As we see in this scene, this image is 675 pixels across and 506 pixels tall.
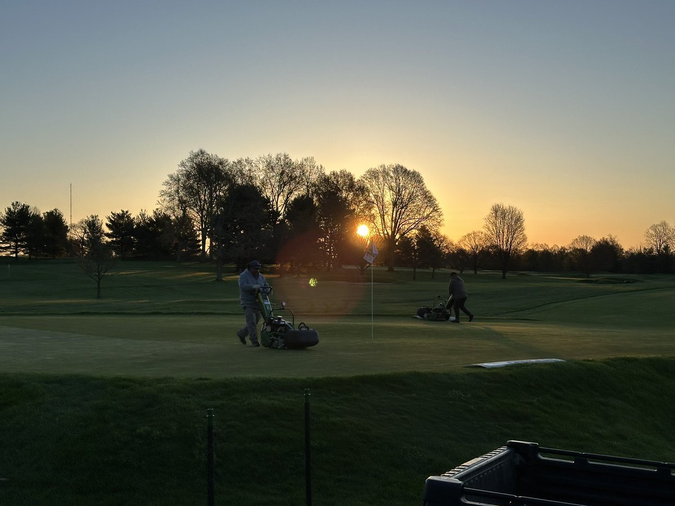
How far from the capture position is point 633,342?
20.9 meters

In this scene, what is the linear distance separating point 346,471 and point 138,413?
329cm

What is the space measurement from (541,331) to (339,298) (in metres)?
34.4

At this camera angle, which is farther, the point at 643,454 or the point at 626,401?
the point at 626,401

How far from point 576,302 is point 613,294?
30.8 feet

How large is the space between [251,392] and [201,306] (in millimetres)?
34641

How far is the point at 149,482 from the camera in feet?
27.8

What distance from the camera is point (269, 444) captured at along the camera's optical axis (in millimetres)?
9391

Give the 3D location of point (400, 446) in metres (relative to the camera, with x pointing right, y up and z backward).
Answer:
(0.95, -2.91, -9.84)

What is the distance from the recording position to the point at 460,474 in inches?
166

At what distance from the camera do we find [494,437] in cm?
1066

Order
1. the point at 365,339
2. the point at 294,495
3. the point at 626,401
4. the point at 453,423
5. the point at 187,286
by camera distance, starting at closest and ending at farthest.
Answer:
the point at 294,495
the point at 453,423
the point at 626,401
the point at 365,339
the point at 187,286

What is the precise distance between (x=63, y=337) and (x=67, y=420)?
1023 cm

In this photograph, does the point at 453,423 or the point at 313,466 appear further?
the point at 453,423

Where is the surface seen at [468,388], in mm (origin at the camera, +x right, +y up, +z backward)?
(2436, -2520, -12109)

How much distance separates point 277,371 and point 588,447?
5695 mm

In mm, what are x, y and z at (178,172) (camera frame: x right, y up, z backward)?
(-19440, 9875, -79875)

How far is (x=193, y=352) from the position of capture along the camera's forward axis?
15336mm

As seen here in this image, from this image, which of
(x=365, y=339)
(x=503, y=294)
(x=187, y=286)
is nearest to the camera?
(x=365, y=339)

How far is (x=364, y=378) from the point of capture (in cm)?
1173

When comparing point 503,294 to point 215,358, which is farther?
point 503,294

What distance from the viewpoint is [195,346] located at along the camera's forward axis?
1681 cm

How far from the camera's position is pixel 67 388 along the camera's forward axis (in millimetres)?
10711
